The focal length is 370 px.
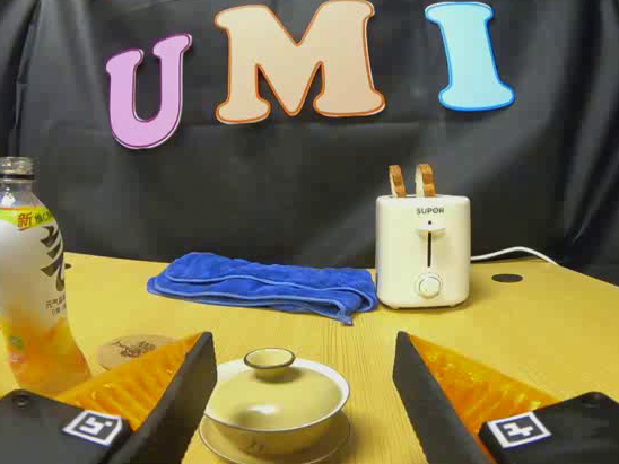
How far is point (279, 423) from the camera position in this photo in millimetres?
152

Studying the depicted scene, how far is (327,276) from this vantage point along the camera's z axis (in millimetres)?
553

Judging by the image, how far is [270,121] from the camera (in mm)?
769

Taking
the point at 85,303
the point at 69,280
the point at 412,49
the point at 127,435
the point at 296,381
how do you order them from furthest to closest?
the point at 412,49, the point at 69,280, the point at 85,303, the point at 296,381, the point at 127,435

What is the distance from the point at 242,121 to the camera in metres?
0.771

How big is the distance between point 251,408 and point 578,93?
0.878 meters

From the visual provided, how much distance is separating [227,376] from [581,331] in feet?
1.252

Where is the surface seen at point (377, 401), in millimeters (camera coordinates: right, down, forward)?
(53, 157, 259)

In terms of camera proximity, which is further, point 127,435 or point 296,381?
point 296,381

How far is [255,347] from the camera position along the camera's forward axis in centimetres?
36.8

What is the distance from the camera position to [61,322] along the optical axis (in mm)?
197

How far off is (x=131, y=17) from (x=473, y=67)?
959mm

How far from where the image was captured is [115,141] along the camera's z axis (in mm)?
826

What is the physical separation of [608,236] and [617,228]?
32mm

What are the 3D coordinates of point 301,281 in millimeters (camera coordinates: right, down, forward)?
(-12, 83, 519)

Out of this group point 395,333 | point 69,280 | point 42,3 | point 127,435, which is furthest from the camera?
point 42,3

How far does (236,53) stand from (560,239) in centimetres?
89.4

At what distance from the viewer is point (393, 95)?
28.54 inches

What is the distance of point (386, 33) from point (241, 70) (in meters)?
0.363

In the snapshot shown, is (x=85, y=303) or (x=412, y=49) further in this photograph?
(x=412, y=49)

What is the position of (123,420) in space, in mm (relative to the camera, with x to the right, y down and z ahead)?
(-48, 58, 73)

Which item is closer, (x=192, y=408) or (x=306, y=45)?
(x=192, y=408)

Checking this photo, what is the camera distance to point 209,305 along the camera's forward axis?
0.500m
